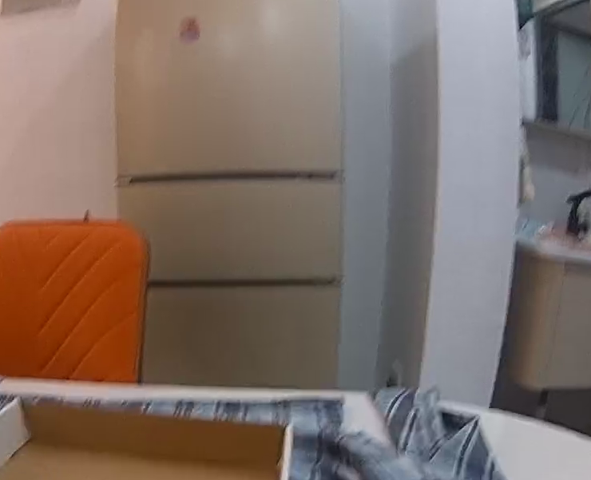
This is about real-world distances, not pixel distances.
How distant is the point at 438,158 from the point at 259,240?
499mm

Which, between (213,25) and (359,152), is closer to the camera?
(213,25)

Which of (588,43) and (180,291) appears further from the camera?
(588,43)

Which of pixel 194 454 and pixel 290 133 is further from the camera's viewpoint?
pixel 290 133

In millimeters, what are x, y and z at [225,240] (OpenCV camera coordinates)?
(-157, -1, 1107)

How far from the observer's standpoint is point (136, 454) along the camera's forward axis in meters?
0.354

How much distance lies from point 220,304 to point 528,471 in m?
0.859

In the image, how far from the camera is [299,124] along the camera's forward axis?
109.1 cm

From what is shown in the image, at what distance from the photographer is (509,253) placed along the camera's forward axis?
1233 mm

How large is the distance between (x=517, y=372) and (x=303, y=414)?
1.150 meters

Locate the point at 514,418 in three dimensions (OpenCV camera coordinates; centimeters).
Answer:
(23.2, 17.3, 45.0)

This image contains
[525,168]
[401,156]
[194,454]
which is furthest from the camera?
[401,156]

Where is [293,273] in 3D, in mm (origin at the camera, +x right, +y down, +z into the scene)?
(-5, 77, 1127)

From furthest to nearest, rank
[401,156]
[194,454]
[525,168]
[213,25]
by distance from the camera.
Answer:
[401,156] → [525,168] → [213,25] → [194,454]

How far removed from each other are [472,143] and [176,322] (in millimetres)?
864

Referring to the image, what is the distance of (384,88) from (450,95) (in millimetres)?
471

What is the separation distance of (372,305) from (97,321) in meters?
1.269

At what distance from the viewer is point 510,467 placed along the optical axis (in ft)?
1.179

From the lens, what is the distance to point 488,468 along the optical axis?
0.348 meters

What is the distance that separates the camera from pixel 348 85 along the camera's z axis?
1613 millimetres

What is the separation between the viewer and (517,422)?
17.41 inches

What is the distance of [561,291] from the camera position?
4.076 feet

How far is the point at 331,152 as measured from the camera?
3.619 ft
